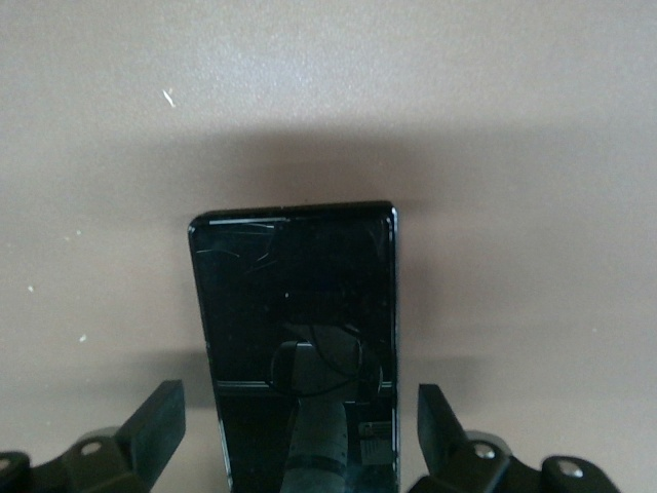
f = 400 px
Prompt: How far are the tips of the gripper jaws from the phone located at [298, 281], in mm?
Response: 56 millimeters

